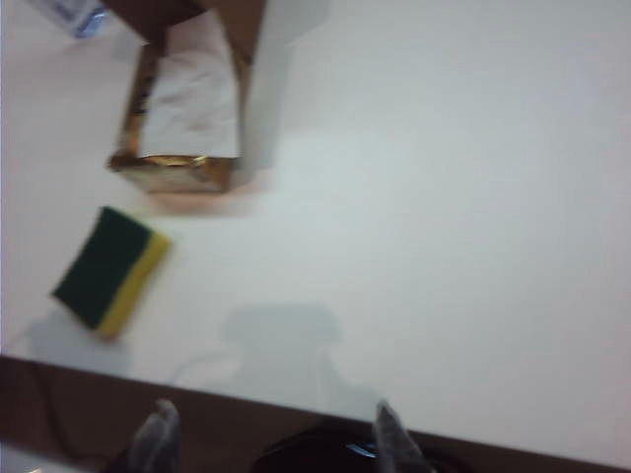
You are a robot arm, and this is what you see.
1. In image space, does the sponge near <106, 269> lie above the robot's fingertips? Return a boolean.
True
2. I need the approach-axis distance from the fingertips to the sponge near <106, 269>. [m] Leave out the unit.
0.264
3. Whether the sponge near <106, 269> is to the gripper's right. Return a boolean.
False
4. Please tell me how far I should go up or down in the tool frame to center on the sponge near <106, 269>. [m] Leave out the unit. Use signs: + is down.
0.158
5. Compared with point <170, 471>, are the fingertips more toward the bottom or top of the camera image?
Top
